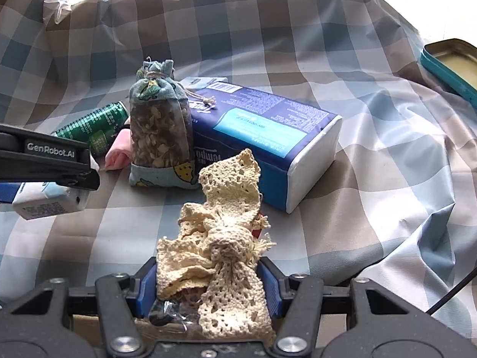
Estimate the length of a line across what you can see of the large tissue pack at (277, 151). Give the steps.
Real size ≈ 13.4 cm
Edge pixels: (193, 122), (327, 168)
Size in the image = √((327 − 193)² + (168 − 122)²) = 142 px
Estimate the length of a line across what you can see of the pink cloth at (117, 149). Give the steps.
Real size ≈ 4.1 cm
Edge pixels: (117, 169), (118, 133)
Size in the image = √((118 − 117)² + (169 − 133)²) = 36 px
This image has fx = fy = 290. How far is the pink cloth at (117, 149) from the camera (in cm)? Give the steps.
Depth = focal length × real size / size in the image = 290 × 4.1 / 36 = 33.0 cm
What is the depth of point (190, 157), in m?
0.267
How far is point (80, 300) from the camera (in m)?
0.084
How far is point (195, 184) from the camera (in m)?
0.275
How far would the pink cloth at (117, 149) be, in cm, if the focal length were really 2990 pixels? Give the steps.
Depth = focal length × real size / size in the image = 2990 × 4.1 / 36 = 340.5 cm
